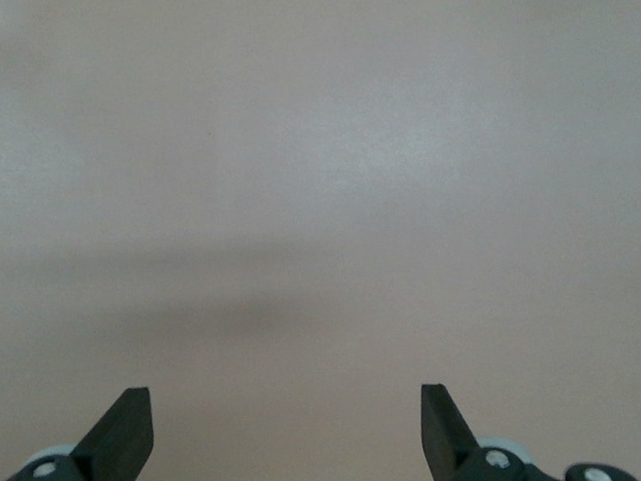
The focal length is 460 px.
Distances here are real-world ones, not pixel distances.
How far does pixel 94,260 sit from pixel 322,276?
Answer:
12.6 in
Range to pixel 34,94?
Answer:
24.0 in
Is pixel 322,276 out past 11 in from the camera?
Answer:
yep
